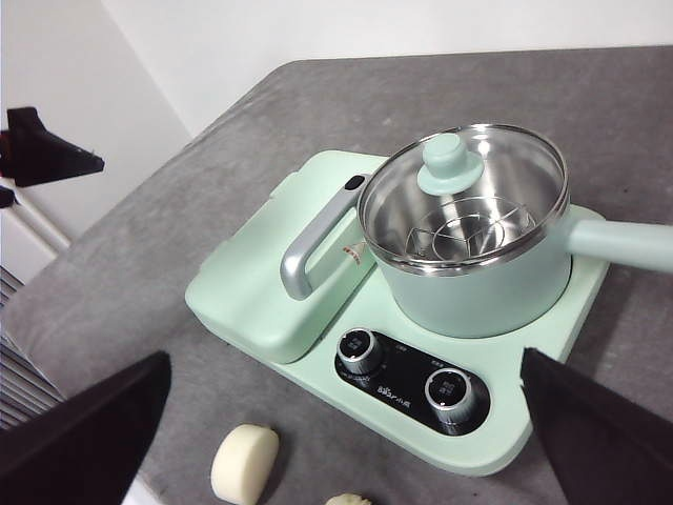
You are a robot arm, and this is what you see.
- Looking at this photo, would you say the steel rack seen at (463, 235) is nearer to the camera than pixel (307, 119)?
- yep
- Quick one: depth of pixel (371, 149)? Tell me briefly.
- It's roughly 71.5 cm from the lens.
- How far is pixel (285, 66) away from the steel rack seen at (463, 235)? Tell me briefly.
- It's about 85.5 cm.
- What distance separates pixel (480, 190) from the camera? Tell me briefly.
- Roughly 38.1 cm.
- What's the camera depth reading for pixel (285, 66)? Tell me briefly.
- I'd estimate 108.8 cm.
